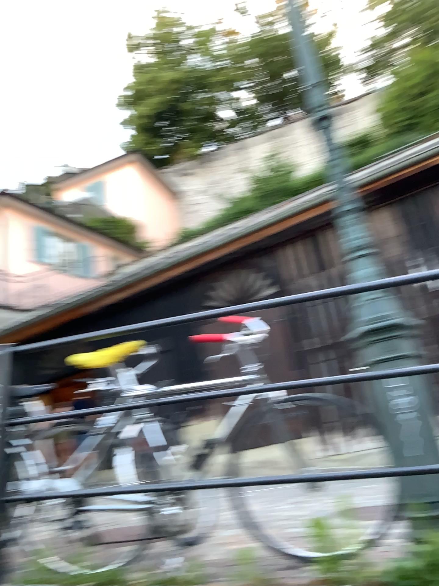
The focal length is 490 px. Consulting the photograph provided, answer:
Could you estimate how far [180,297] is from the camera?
2088 mm

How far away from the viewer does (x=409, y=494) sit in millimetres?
1705

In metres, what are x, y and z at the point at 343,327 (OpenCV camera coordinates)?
(0.48, 0.16, 1.89)

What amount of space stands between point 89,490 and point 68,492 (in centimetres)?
14

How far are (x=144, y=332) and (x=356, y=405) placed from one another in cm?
87

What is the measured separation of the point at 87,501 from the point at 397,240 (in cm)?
170

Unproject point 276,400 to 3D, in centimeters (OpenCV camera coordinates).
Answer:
(23, 44, 189)

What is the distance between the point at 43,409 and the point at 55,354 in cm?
23

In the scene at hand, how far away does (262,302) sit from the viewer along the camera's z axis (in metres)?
1.85

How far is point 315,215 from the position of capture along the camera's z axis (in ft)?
7.21

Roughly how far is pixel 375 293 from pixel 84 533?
2.24m

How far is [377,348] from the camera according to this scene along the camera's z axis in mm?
1849

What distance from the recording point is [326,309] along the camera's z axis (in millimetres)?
1896

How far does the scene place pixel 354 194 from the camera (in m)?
2.10

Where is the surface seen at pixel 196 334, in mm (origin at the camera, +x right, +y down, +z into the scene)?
(-82, 178, 1837)

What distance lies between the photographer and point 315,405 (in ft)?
6.22

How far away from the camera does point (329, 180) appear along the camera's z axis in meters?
2.20
